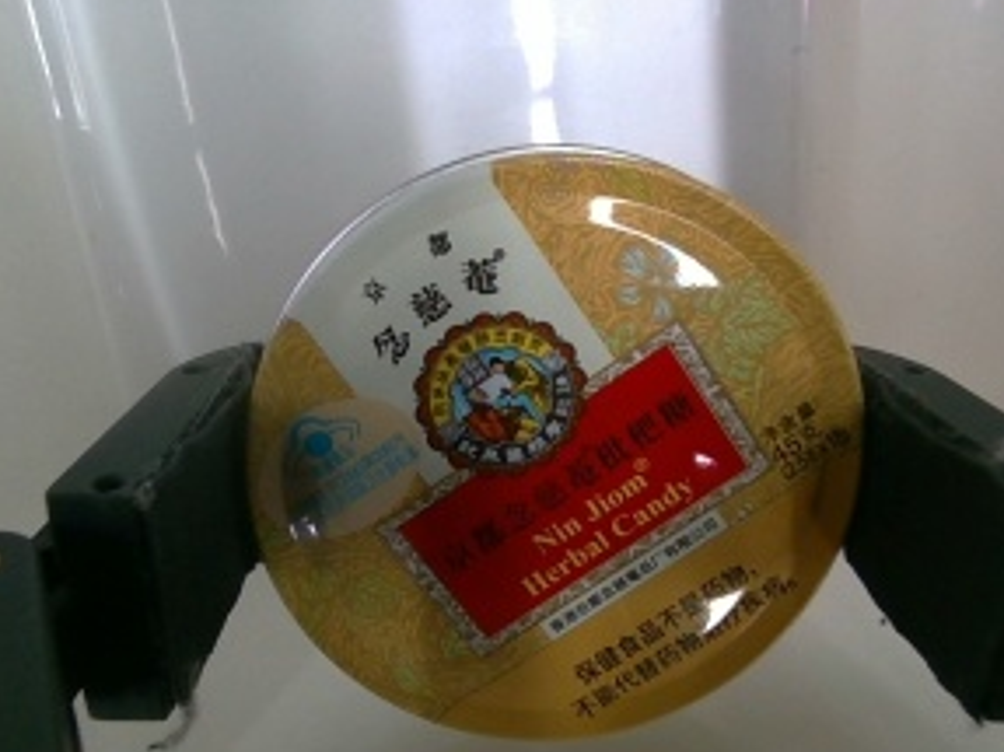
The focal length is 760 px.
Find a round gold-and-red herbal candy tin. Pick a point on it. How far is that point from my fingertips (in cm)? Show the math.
Where the fingertips would meet: at (541, 393), depth ≈ 11.2 cm
Round gold-and-red herbal candy tin: at (554, 438), depth ≈ 7.8 cm
Ahead = object depth − fingertip depth = 7.8 − 11.2 = -3.4 cm
Right of the fingertips ≈ -0.1 cm
Down from the fingertips ≈ 0.3 cm
Total distance = √(ahead² + right² + down²) = √((-3.4)² + (-0.1)² + 0.3²) = 3.4 cm
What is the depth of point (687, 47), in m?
0.153
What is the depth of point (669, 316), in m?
0.076
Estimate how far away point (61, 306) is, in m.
0.152
